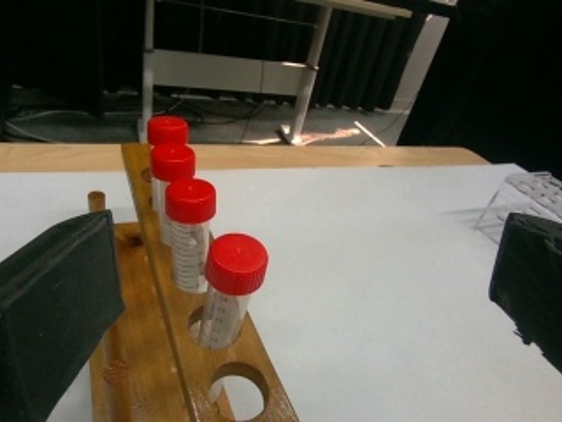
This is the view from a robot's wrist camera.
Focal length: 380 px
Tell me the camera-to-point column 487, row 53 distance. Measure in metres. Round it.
The camera is 1.4 meters from point column 487, row 53.
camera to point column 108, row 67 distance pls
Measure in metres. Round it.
That's 1.9 meters.
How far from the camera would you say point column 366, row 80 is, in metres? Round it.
About 2.5 meters.
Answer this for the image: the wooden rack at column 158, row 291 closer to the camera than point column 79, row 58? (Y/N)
Y
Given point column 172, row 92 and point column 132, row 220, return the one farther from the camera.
Point column 172, row 92 is further.
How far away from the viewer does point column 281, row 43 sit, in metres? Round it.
Its depth is about 2.1 meters.
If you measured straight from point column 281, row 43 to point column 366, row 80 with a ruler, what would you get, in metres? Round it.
Roughly 0.7 meters.
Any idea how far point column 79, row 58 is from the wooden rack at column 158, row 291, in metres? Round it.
Looks like 1.6 meters.
